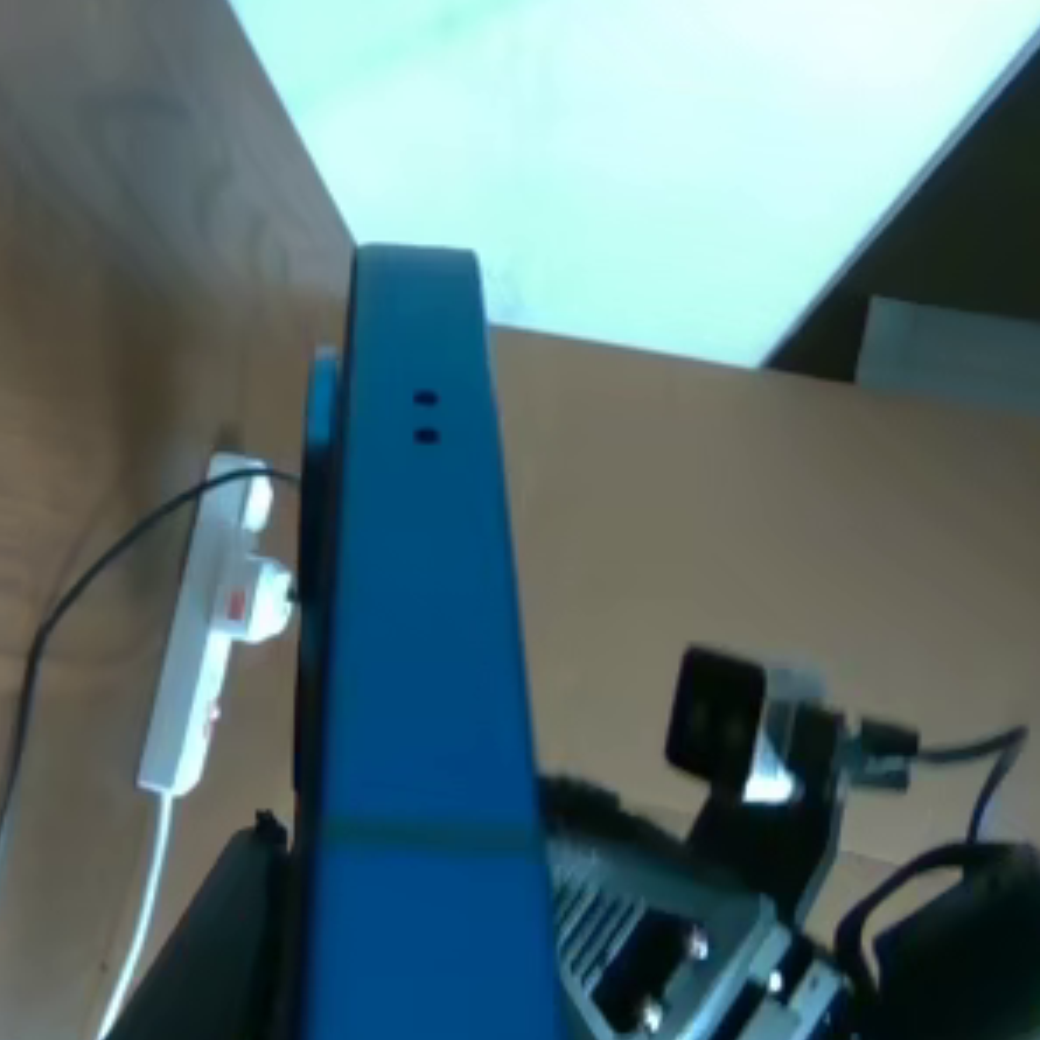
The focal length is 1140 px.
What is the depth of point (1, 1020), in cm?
54.7
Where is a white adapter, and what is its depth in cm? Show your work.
Position in the image: (236, 590)
Opposite edges: (195, 781), (262, 477)
Span in the image = √((262 - 195)² + (781 - 477)²) = 311 px
Physical span ≈ 19.3 cm
Distance = focal length × physical span / span in the image = 1140 × 19.3 / 311 = 70.7 cm
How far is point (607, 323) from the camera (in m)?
1.00
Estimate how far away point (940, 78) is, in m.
0.50
